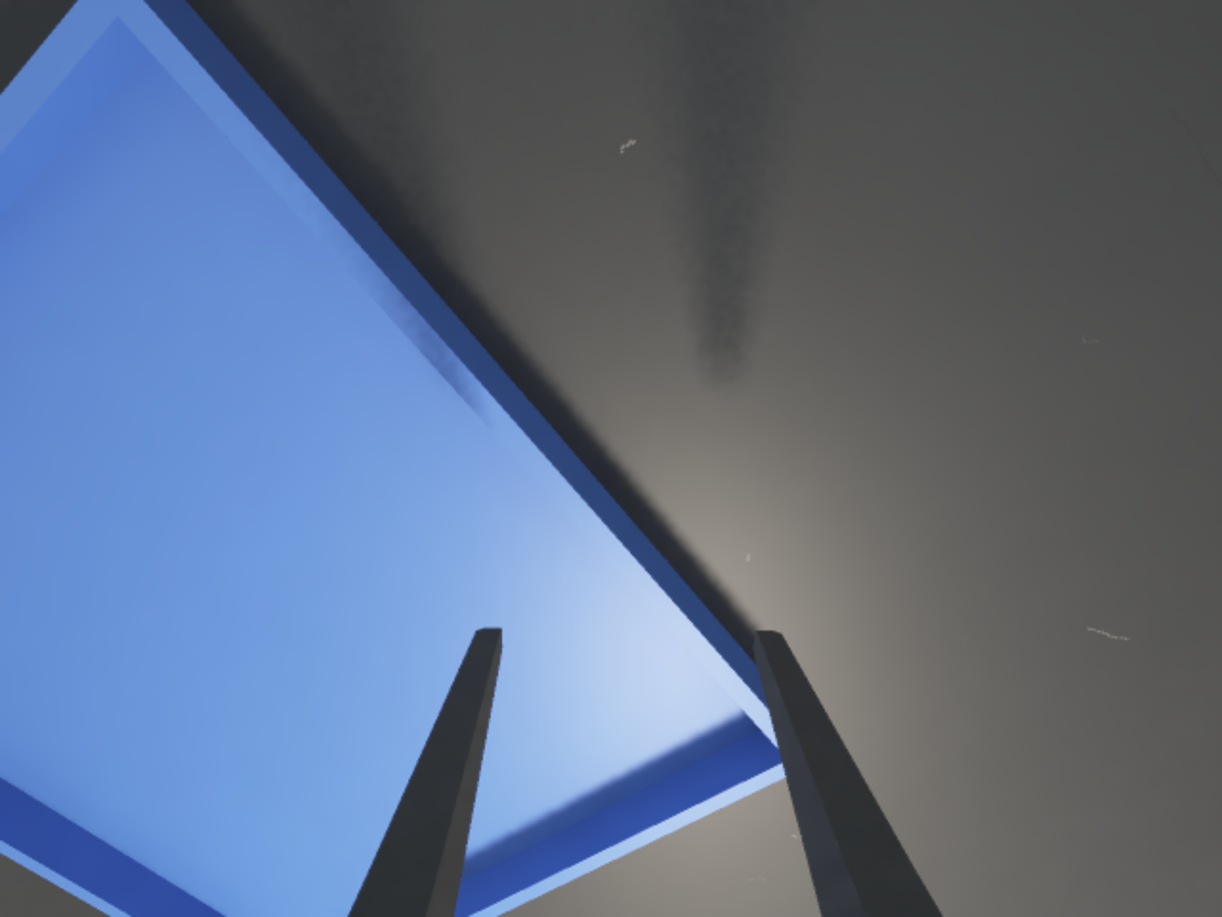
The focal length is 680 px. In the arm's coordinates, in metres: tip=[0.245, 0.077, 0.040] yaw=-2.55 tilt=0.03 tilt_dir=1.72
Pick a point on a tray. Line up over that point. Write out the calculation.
Tray: pixel (294, 528)
Where the gripper would land: (626, 559)
Gap right in the image ~ -0.097 m
Gap up in the image ~ -0.003 m
Image right, in the arm's axes = (cos(yaw), sin(yaw)) = (cos(-2.55), sin(-2.55)) = (-0.830, -0.558)
Image up, in the arm's axes = (-sin(yaw), cos(yaw)) = (0.558, -0.830)
Move = gap right * image right + gap up * image up = -0.097 * (-0.830, -0.558) + (-0.003) * (0.558, -0.830) = (0.079, 0.057) m
New position = tip + move = (0.245, 0.077) + (0.079, 0.057) = (0.324, 0.134) m
Length of the move = sqrt(0.079**2 + 0.057**2) = 0.097 m
Lined up to begin with (within 0.02 m)? 0.097 >= 0.02, so no
